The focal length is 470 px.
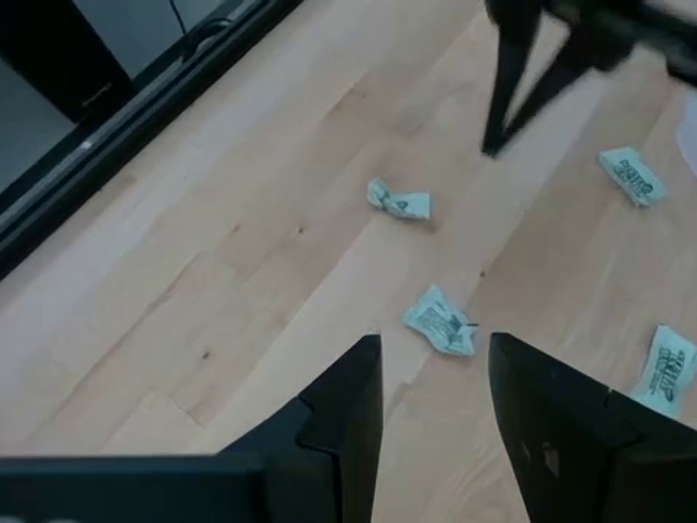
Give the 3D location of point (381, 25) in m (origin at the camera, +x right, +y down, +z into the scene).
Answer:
(0.031, -0.222, 0.442)

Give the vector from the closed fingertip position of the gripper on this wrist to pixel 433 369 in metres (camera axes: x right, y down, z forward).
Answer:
(0.035, 0.049, 0.187)

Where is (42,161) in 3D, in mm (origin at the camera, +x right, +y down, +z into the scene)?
(-988, -323, 1608)

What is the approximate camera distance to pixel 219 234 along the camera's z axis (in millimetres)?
363

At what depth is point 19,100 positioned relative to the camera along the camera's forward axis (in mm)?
1743

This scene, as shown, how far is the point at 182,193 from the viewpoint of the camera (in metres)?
0.384

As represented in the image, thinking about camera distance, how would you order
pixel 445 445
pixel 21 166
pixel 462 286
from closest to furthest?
pixel 445 445, pixel 462 286, pixel 21 166

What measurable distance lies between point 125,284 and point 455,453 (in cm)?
25.8

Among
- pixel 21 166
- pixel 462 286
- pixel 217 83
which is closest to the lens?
pixel 462 286

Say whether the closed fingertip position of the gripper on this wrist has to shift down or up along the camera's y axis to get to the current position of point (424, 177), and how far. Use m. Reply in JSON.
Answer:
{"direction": "up", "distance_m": 0.085}

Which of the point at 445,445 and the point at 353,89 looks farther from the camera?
the point at 353,89

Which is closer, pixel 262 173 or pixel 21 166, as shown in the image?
pixel 262 173

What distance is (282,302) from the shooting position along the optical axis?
0.331 m

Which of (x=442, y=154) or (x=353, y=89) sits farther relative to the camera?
(x=353, y=89)

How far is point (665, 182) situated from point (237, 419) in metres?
0.345

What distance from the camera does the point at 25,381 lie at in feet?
1.088

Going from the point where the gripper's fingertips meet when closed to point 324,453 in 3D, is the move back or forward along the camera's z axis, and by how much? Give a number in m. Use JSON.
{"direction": "back", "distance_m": 0.051}

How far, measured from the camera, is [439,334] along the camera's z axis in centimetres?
29.9

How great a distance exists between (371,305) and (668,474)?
27.6 cm

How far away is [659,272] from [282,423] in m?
0.322

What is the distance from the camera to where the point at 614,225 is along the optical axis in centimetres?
32.0

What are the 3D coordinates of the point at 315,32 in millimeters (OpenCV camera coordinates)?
(-30, -216, 448)

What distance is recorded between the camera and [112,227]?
0.379 meters

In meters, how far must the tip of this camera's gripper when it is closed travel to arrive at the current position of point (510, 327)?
0.211

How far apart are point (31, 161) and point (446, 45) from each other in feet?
5.382

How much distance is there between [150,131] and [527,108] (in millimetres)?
313

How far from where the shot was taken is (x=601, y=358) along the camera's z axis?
28.2 centimetres
